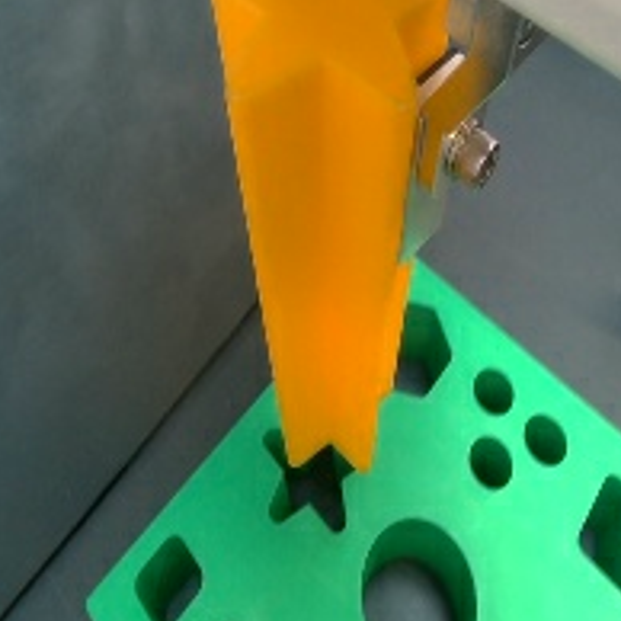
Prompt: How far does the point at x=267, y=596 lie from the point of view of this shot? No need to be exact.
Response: 24cm

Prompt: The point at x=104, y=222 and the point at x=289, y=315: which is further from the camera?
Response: The point at x=104, y=222

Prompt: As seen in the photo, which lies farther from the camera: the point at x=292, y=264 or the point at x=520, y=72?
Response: The point at x=520, y=72

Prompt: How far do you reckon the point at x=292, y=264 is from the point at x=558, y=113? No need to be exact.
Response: 41cm

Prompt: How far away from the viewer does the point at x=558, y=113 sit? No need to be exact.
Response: 44cm

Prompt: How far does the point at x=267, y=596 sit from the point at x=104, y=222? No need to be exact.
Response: 19cm

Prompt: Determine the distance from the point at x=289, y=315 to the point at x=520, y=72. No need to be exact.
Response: 43cm

